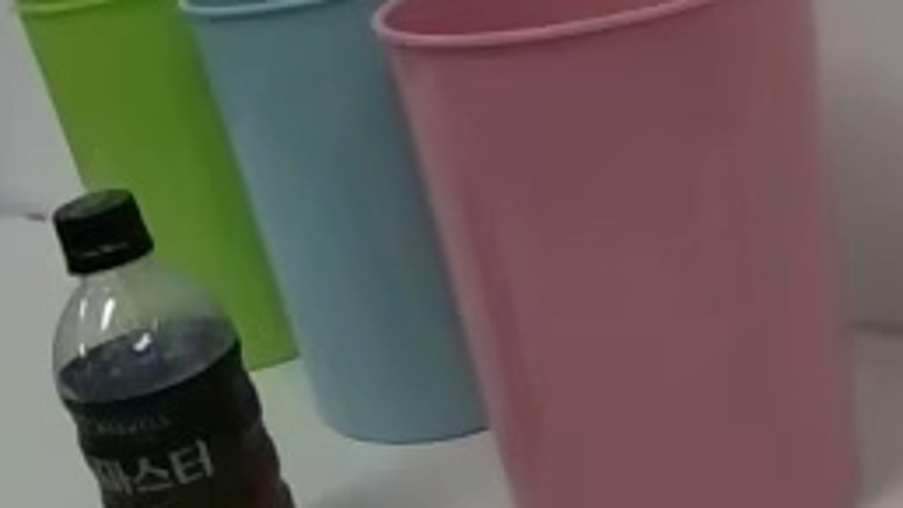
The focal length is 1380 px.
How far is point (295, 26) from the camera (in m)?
0.59
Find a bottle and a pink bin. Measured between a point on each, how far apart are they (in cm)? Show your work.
Bottle: at (180, 439), depth ≈ 50.3 cm
Pink bin: at (642, 250), depth ≈ 47.7 cm
Offset in the image plane ≈ 18.1 cm
Depth offset = 50.3 - 47.7 = 2.6 cm
Total distance = √(offset in the image plane² + depth offset²) = √(18.1² + 2.6²) = 18.3 cm
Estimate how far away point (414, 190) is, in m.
0.62
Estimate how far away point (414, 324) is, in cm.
65.0
